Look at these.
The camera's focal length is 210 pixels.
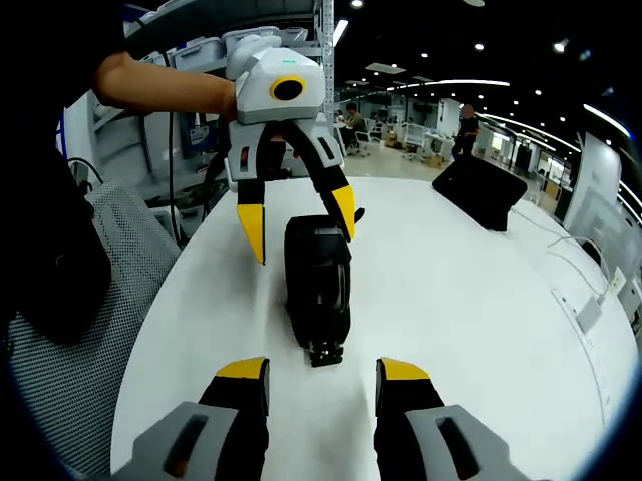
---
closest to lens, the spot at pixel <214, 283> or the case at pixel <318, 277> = case at pixel <318, 277>
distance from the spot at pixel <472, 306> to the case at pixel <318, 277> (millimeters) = 183
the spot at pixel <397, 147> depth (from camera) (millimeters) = 4232
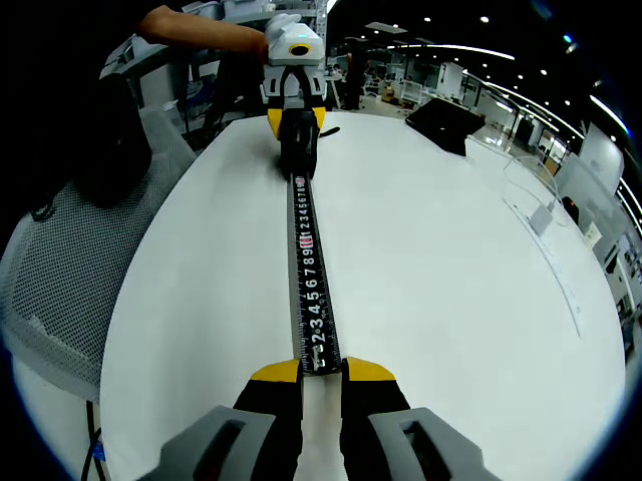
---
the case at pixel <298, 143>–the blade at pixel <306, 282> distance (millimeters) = 162
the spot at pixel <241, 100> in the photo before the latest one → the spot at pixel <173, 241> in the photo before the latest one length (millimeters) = 248
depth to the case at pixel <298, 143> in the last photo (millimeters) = 218
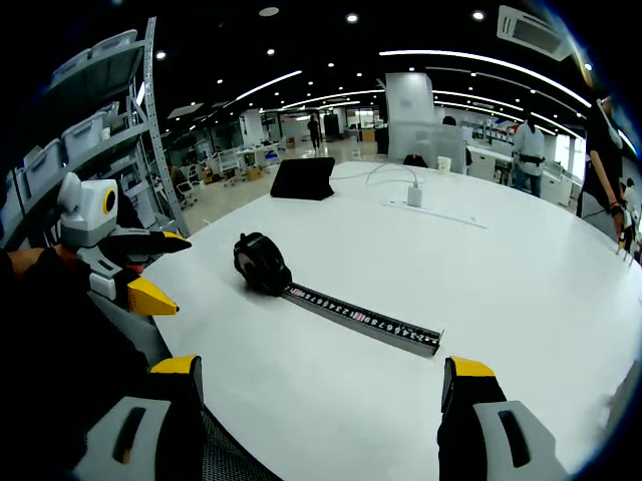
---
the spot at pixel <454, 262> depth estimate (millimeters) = 322
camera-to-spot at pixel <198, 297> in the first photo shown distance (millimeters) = 200
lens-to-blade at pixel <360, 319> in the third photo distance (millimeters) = 244
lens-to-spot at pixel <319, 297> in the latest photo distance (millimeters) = 283
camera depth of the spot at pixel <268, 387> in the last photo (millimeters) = 190
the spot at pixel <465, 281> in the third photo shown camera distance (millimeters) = 283
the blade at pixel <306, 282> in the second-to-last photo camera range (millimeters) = 150
